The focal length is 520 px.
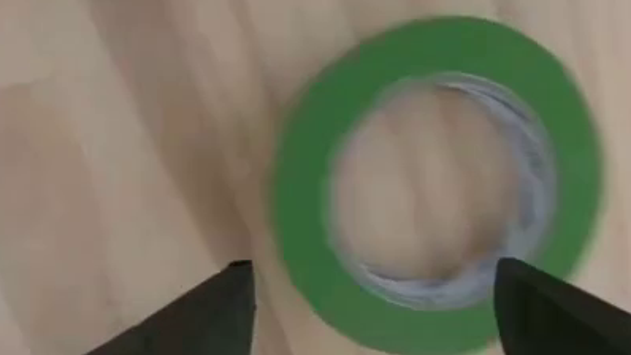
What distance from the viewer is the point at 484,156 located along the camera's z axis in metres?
0.195

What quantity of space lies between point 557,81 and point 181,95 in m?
0.128

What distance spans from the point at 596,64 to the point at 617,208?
0.059 m

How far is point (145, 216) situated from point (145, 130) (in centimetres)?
3.1

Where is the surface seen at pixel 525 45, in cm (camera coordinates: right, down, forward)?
(6.9, -4.4, 16.9)

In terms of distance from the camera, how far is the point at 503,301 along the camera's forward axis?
0.100 meters

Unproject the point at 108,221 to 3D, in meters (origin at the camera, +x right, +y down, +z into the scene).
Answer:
(-0.073, 0.016, 0.185)

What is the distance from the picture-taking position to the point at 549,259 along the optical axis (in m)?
0.179

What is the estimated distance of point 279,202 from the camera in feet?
0.540

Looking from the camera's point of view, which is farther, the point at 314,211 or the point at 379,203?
the point at 379,203

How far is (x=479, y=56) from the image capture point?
16.7cm

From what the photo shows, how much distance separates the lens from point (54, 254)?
18.4cm

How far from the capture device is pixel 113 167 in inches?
7.19

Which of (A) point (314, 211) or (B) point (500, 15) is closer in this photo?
(A) point (314, 211)

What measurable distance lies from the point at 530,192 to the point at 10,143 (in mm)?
186

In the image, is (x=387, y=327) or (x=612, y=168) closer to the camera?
(x=387, y=327)

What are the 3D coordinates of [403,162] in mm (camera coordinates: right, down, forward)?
(33, -5, 192)

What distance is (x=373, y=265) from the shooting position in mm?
196

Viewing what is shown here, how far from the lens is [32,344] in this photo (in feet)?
0.612

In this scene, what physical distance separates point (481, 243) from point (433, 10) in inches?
3.55

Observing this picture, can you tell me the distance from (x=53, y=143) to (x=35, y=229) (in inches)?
1.22
